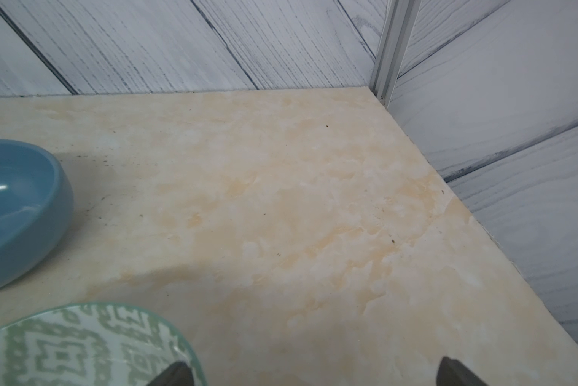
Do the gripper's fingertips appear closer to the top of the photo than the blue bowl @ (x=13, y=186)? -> No.
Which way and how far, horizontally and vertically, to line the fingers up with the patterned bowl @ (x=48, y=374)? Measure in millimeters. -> 120 mm left, then 22 mm down.
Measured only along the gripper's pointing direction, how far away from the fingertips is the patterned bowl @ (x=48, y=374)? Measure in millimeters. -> 8 mm.
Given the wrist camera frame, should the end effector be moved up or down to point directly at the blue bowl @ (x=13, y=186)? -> Up.
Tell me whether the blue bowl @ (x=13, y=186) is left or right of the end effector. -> Left.
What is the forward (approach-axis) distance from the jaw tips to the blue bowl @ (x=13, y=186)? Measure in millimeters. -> 117 mm.
